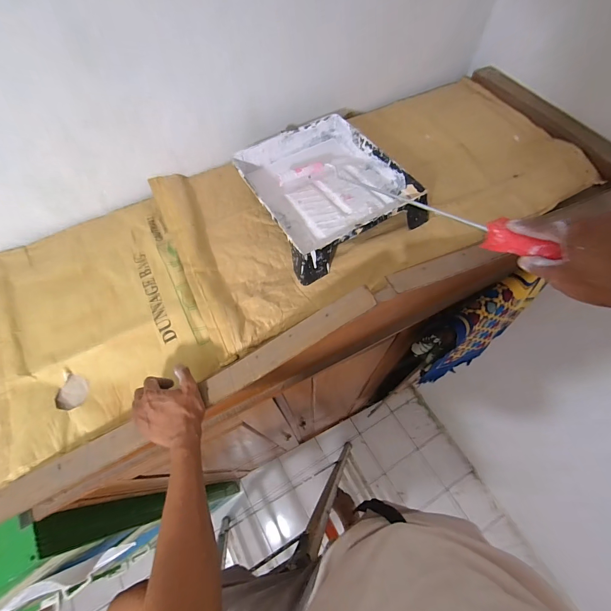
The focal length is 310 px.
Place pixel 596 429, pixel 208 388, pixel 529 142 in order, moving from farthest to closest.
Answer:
pixel 596 429
pixel 529 142
pixel 208 388

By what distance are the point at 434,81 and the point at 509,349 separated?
47.07 inches

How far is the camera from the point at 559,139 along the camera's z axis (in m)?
0.81

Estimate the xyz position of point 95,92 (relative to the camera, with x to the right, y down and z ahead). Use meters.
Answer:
(-0.385, -0.390, 0.572)

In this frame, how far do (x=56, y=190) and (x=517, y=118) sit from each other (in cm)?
116.1

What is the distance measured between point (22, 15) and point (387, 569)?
0.89 m

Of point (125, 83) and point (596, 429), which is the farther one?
point (596, 429)

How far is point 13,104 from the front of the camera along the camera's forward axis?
0.53m

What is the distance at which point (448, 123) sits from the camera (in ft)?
2.79

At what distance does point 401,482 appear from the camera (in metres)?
2.33

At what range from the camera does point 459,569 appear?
331mm

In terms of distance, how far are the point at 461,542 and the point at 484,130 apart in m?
0.92

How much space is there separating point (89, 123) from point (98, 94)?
0.06 m

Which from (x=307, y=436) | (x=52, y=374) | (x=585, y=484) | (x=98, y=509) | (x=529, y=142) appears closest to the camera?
(x=52, y=374)

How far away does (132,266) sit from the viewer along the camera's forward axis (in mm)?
670

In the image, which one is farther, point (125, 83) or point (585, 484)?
point (585, 484)

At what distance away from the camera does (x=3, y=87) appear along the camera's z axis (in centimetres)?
51.0

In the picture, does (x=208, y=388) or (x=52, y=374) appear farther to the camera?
(x=52, y=374)

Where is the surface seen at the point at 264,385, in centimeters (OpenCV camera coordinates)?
(-8.6, 16.7, 62.8)

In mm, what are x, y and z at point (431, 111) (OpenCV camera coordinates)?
(355, -547, 892)

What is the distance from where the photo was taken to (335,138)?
31.50 inches

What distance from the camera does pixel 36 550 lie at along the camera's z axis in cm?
57.9

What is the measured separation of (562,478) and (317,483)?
147.3 centimetres
